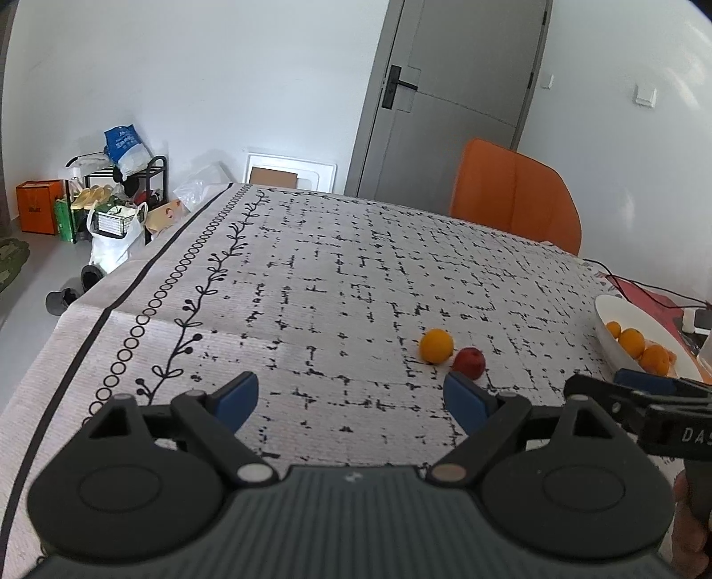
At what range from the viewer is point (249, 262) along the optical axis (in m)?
0.29

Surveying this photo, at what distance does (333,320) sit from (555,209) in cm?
87.2

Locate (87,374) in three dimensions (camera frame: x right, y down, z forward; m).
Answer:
(-0.159, 0.046, 0.147)

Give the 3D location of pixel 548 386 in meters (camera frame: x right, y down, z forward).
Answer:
(0.161, 0.073, 0.231)

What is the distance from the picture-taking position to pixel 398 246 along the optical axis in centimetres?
38.6

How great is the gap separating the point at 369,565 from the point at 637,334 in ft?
1.30

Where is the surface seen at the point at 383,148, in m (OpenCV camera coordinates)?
(0.156, -0.759, 1.568)

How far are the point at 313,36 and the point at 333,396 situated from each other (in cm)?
168.8

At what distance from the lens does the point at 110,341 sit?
0.17 m

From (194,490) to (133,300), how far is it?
0.695 feet

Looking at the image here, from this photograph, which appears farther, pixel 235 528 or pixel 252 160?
pixel 252 160

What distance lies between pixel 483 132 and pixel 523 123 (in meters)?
0.26

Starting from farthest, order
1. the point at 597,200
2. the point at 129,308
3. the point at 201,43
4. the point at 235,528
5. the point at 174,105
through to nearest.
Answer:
the point at 174,105 → the point at 201,43 → the point at 597,200 → the point at 129,308 → the point at 235,528

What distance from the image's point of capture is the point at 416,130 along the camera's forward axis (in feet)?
4.99

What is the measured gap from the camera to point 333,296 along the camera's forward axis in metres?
0.27

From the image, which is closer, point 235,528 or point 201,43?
point 235,528

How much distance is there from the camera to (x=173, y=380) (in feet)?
0.55

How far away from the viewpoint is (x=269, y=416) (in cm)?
16.4

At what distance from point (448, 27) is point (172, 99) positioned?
146.6 centimetres

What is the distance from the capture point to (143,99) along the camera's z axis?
4.205 ft

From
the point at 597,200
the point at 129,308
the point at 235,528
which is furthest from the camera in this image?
the point at 597,200

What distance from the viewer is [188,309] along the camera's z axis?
0.712 feet

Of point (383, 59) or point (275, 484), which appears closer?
point (275, 484)
